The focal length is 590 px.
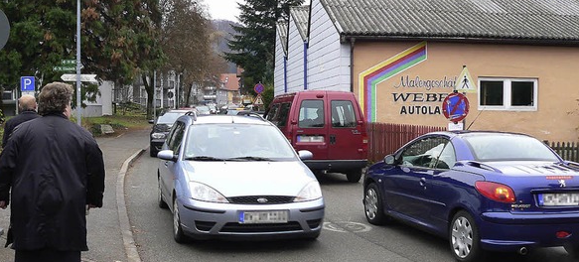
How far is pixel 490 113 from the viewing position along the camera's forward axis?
1990 cm

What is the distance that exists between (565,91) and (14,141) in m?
20.1

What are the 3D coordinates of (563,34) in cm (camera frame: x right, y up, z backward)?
(932, 329, -2019)

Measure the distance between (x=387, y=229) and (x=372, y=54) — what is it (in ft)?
38.0

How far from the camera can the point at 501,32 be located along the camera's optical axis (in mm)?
19779

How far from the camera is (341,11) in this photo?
813 inches

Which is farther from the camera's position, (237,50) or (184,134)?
(237,50)

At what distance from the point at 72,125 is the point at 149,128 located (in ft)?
111

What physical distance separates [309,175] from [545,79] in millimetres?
15751

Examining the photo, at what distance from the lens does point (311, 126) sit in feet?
40.8

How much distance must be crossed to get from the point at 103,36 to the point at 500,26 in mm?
16419

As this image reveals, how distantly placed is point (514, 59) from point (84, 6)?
1752 cm

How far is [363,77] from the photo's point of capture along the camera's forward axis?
1892cm

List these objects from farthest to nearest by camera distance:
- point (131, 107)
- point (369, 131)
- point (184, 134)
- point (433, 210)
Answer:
point (131, 107)
point (369, 131)
point (184, 134)
point (433, 210)

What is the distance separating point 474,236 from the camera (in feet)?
19.4

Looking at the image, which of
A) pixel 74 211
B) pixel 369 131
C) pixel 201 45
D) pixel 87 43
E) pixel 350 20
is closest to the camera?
pixel 74 211

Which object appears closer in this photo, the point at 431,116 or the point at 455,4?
the point at 431,116

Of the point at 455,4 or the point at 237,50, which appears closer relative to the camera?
the point at 455,4

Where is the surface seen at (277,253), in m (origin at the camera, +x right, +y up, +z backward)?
(-0.13, -1.36, -6.59)

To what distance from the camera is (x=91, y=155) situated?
3.82 m

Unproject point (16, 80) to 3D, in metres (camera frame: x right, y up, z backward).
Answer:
(-11.28, 2.07, -24.63)

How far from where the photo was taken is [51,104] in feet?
12.5

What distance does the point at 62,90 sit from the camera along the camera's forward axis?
12.7 ft
